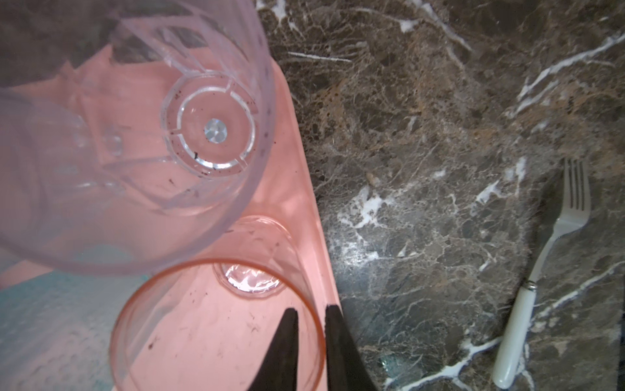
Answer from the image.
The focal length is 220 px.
In the pointing direction, the distance still to close between the jaws and the metal fork located at (571, 220) is 2.8 inches.
The off-center distance of the metal fork located at (571, 220) from the gripper centerline is 7.5 inches to the right.
